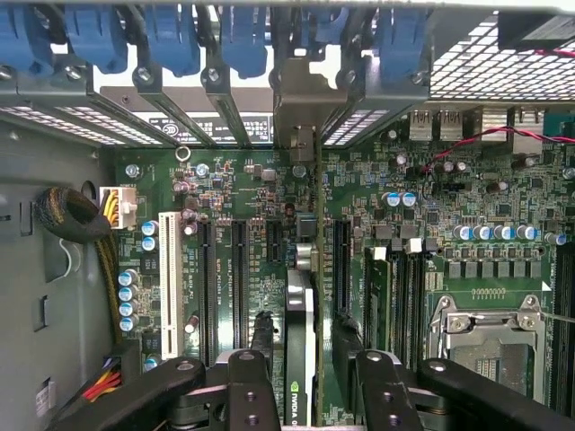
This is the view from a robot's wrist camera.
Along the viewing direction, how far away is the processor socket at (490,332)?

The processor socket at (490,332) sits about 221 millimetres away.

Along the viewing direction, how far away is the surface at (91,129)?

The surface at (91,129) sits about 155 millimetres away.

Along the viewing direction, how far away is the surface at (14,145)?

The surface at (14,145) sits about 139 millimetres away.

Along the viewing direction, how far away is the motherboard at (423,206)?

The motherboard at (423,206) sits about 219 millimetres away.

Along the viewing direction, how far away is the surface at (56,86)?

The surface at (56,86) sits about 103 millimetres away.

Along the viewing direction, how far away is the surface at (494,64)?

The surface at (494,64) sits about 133 millimetres away.

